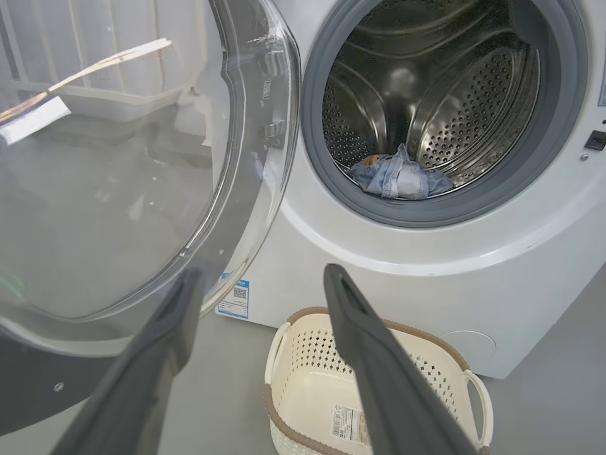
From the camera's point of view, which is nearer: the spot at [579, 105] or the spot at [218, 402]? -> the spot at [579, 105]
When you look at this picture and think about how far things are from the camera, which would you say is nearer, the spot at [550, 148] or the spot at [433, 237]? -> the spot at [550, 148]
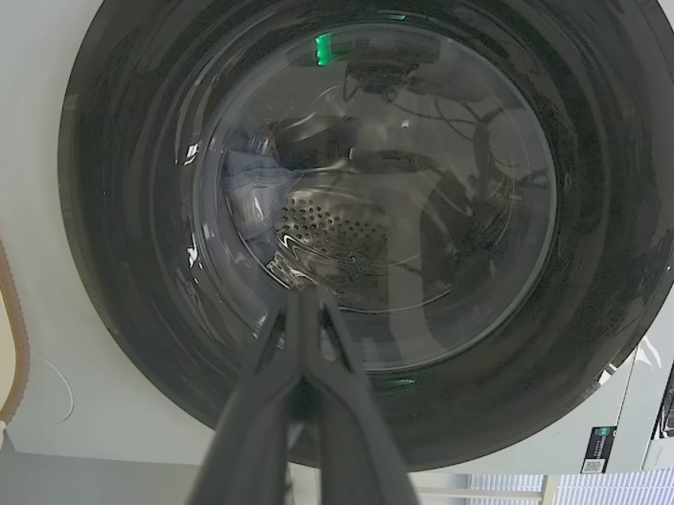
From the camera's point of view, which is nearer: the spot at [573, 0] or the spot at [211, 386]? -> the spot at [573, 0]
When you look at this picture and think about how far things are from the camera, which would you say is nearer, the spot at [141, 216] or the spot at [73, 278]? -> the spot at [141, 216]
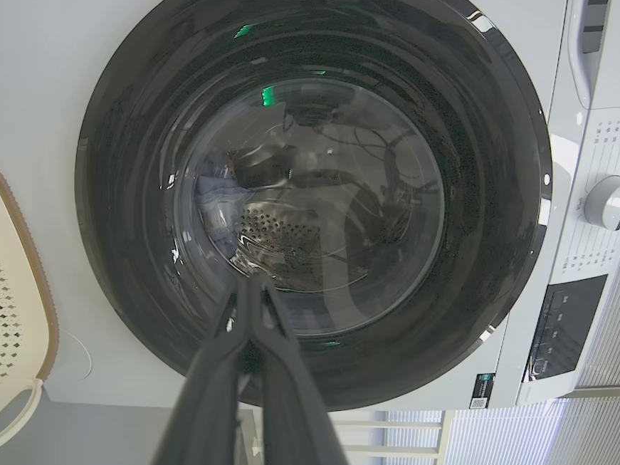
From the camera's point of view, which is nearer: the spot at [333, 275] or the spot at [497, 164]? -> the spot at [497, 164]
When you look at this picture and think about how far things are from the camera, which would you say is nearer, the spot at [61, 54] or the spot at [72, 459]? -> the spot at [61, 54]
